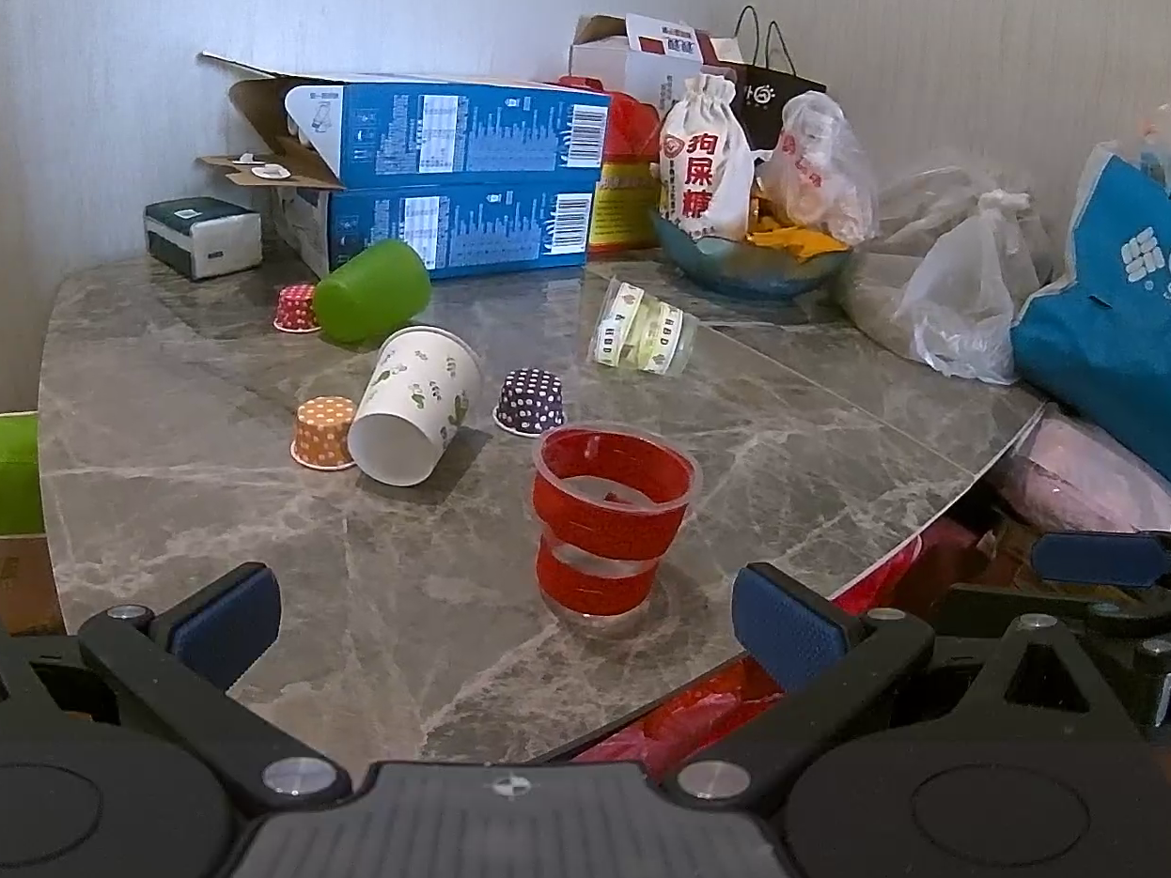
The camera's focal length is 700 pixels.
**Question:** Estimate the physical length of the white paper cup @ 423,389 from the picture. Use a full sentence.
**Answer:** In real life, the white paper cup @ 423,389 is about 9.7 cm long.

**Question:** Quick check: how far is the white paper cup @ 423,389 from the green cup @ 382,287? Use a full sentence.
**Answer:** The distance separating the white paper cup @ 423,389 and the green cup @ 382,287 is roughly 19.2 cm.

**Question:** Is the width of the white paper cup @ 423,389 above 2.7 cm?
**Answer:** yes

